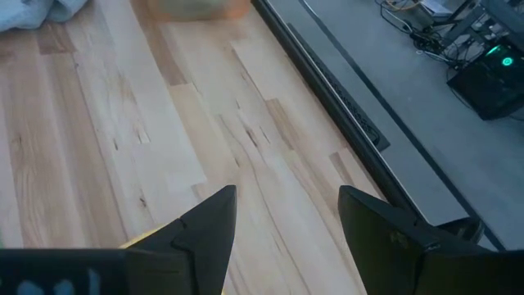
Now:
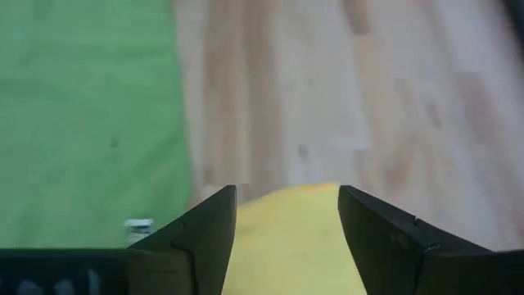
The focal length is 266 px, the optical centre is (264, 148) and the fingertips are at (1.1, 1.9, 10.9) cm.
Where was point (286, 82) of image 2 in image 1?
[112, 139]
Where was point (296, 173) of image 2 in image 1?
[138, 223]
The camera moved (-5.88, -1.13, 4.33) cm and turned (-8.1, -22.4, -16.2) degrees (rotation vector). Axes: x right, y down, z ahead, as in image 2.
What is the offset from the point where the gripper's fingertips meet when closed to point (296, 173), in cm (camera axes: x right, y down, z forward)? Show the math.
In image 1: (138, 223)
Lens distortion: small
Corrected for the turn = (138, 223) rotated by (8.1, 22.4, 16.2) degrees = (242, 159)
Disparity in x = 242 - 296 = -54 px
Pixels from centre = 242 - 264 = -22 px
Depth = (focal length * move right - pixels from centre * move ahead) / disparity = (266 * (-5.88) - (-22) * 4.33) / (-54) = (-1564.08 - (-95.26)) / (-54) = -1468.82 / (-54) = 27.2 cm
Right of the camera = (x - centre x) * depth / focal length = (296 - 264) * 27.2 / 266 = 3.3 cm
Down from the camera = (y - centre y) * depth / focal length = (173 - 148) * 27.2 / 266 = 2.6 cm
From the fingertips = (right, down, depth) - fingertips = (3.3, 2.6, 27.2) - (1.1, 1.9, 10.9) = (2.2, 0.7, 16.3) cm
Would the fingertips close on that exact spot? no
